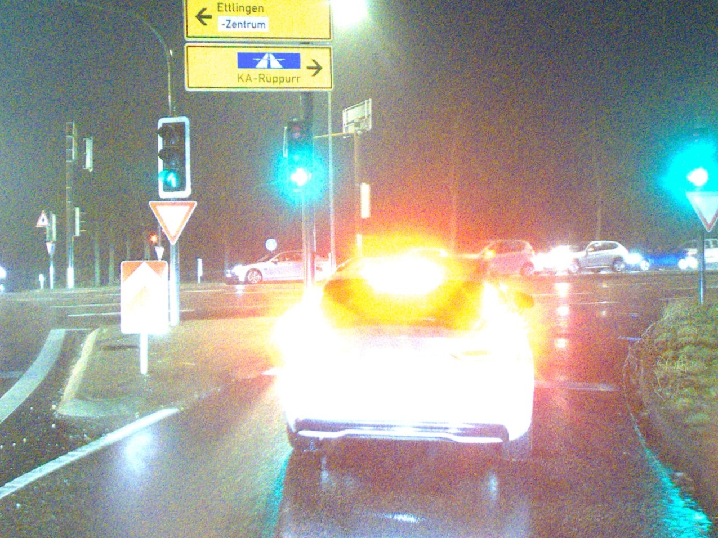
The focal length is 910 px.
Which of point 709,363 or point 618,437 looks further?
point 709,363

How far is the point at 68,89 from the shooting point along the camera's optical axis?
31.7 feet

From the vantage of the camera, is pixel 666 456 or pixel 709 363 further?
pixel 709 363

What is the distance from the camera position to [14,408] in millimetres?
8877

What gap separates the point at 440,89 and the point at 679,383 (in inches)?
1759

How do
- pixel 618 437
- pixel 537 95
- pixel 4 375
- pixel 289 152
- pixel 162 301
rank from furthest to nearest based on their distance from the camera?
pixel 537 95
pixel 289 152
pixel 4 375
pixel 162 301
pixel 618 437

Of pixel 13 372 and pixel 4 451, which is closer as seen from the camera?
pixel 4 451

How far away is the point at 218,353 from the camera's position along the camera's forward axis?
481 inches

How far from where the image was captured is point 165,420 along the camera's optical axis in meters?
8.29

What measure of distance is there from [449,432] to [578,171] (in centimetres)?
5335

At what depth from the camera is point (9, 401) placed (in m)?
9.26

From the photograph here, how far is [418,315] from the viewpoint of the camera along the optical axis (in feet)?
19.9

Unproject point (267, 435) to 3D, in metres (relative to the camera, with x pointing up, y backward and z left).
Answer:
(-1.31, -7.51, 0.75)

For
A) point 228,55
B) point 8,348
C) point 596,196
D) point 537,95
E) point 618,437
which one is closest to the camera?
point 618,437

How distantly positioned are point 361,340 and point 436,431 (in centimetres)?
74

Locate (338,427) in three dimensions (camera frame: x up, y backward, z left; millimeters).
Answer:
(-996, -6024, 132)

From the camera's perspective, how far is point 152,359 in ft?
38.4

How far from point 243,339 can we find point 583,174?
1796 inches

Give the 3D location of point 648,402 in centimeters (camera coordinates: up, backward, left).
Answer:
(-128, -909, -291)

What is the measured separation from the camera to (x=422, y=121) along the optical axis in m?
52.5

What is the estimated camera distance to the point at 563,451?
23.3 ft

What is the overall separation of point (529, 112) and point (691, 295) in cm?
5088

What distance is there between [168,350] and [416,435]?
7268 mm
